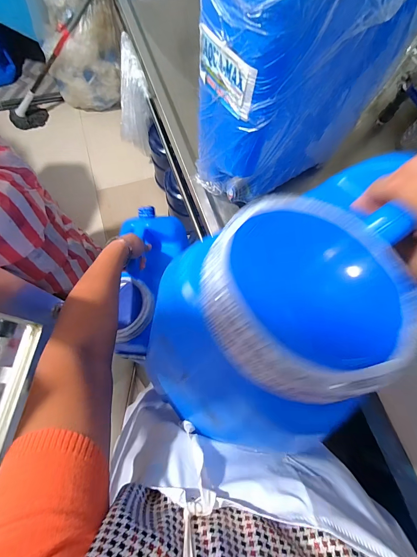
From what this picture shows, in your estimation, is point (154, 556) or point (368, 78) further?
point (368, 78)

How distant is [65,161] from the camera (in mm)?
1756

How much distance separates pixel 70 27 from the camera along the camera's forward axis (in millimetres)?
1331

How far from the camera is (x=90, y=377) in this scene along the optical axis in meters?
0.282

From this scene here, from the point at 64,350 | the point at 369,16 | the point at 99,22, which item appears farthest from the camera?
the point at 99,22

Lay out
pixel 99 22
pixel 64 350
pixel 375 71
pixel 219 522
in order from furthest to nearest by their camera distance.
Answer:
1. pixel 99 22
2. pixel 375 71
3. pixel 64 350
4. pixel 219 522

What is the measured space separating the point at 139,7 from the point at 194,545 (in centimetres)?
123.3

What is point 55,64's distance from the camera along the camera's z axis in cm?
147.3

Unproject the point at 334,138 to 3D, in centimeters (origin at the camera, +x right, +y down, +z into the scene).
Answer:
(25.5, -28.5, 55.5)

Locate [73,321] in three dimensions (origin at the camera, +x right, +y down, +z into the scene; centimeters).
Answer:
(-15.4, 4.7, 30.7)

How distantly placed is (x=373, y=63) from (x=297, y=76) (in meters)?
0.167

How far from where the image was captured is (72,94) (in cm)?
162.8

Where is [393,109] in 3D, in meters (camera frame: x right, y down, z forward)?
(0.450, -0.416, 0.672)

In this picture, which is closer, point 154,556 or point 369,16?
point 154,556

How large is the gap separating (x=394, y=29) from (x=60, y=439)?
0.612 meters

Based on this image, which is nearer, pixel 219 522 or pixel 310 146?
pixel 219 522

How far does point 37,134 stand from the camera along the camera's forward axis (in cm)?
165.8

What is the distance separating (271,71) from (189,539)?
1.486ft

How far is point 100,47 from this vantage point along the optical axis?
4.565 ft

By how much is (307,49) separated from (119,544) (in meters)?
0.480

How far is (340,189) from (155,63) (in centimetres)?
73.5

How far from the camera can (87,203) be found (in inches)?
75.85

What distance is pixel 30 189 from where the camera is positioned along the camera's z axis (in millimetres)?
733
